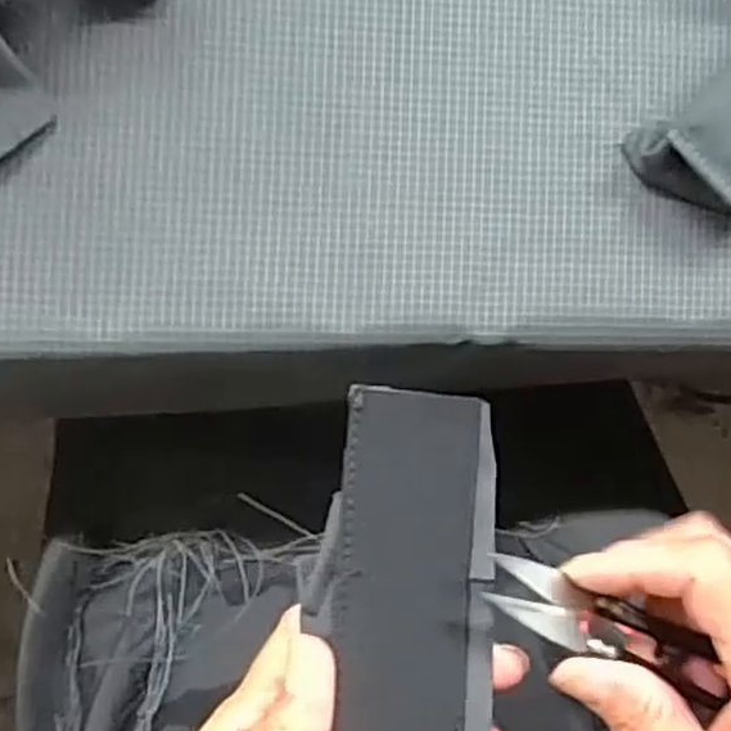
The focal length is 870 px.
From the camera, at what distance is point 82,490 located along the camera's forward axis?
424 millimetres

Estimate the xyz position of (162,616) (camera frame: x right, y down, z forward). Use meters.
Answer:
(-0.085, 0.110, 0.387)

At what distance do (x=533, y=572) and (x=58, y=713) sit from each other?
0.262 metres

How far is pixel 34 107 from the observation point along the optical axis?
0.308m

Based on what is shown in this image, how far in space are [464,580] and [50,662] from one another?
0.795 ft

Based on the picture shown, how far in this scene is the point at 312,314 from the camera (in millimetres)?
348

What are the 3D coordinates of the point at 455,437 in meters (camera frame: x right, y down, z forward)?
(0.027, 0.021, 0.247)

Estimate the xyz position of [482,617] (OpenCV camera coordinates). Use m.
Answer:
(0.034, 0.072, 0.238)

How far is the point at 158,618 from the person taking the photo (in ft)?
1.269

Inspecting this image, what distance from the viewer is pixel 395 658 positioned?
0.231m

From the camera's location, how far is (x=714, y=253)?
0.309m

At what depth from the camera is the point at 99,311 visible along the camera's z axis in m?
0.332

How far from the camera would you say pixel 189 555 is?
0.401 metres

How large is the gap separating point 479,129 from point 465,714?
0.216 meters

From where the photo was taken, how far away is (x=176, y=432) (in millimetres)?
433

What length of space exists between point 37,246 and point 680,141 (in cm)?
22.2
